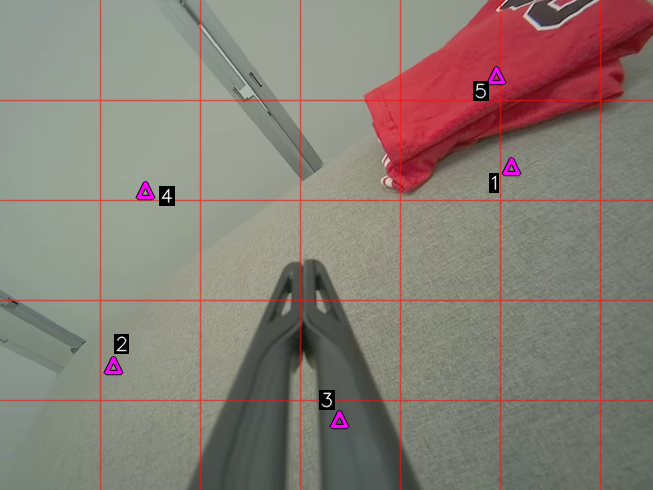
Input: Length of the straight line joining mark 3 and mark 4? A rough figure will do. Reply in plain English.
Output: The segment joining mark 3 and mark 4 has a length of 863 millimetres.
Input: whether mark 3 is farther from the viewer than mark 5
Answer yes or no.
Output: No
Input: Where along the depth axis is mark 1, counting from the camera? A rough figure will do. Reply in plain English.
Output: Mark 1 has a depth from the camera of 264 millimetres.
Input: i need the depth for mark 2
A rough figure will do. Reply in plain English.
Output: The picture puts mark 2 at a depth of 448 millimetres.
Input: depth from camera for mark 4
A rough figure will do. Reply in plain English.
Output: The camera is separated from mark 4 by 781 millimetres.
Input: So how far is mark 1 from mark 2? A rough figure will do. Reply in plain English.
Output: The straight-line distance between mark 1 and mark 2 is 533 millimetres.
